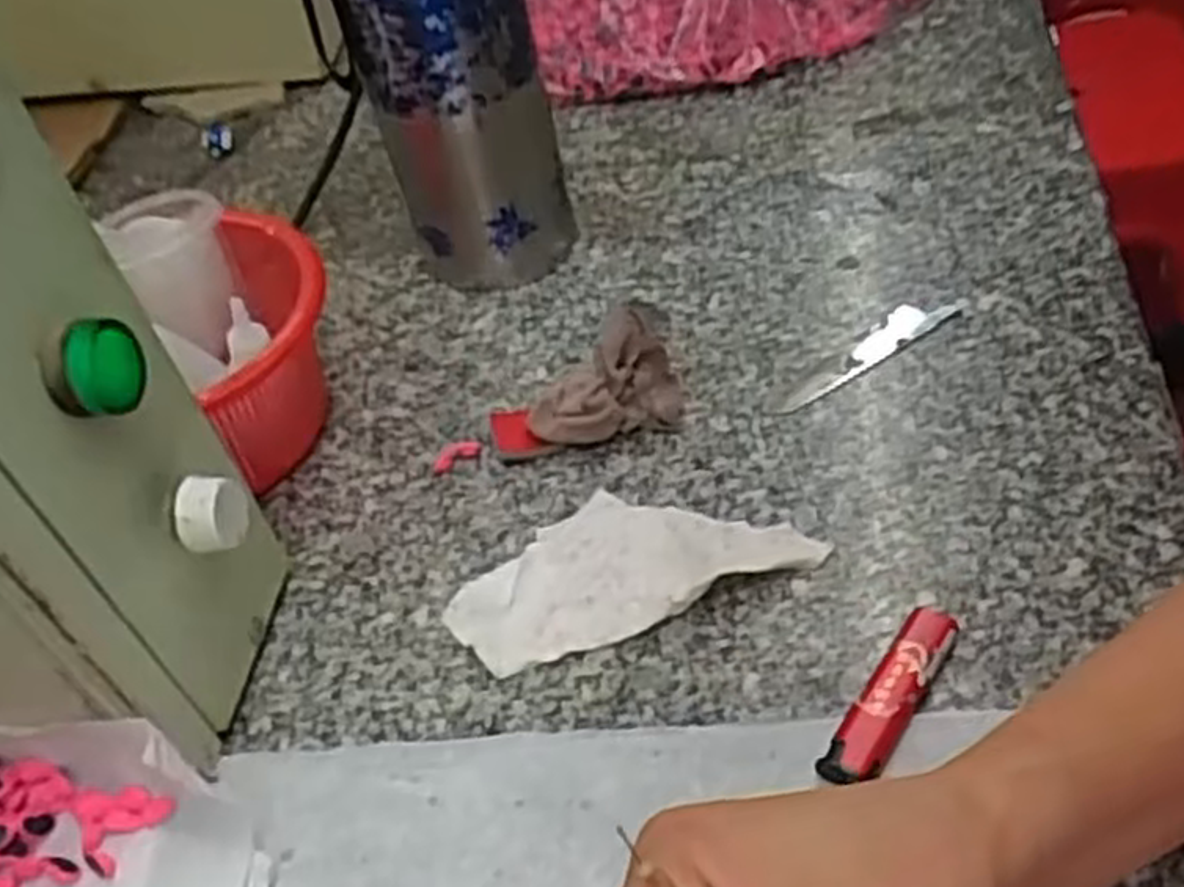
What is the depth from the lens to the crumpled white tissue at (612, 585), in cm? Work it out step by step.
Opposite edges: (472, 653), (794, 527)
Physical span across the line of sight ≈ 13.5 cm
Span in pixels = √((794 - 472)² + (653 - 527)²) = 346 px
Focal length ≈ 1180 px
Distance = focal length × physical span / span in pixels = 1180 × 13.5 / 346 = 46.0 cm
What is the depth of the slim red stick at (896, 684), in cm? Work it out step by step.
Opposite edges: (943, 611), (838, 785)
Physical span across the line of sight ≈ 7.1 cm
Span in pixels = √((943 - 838)² + (785 - 611)²) = 203 px
Distance = focal length × physical span / span in pixels = 1180 × 7.1 / 203 = 41.3 cm
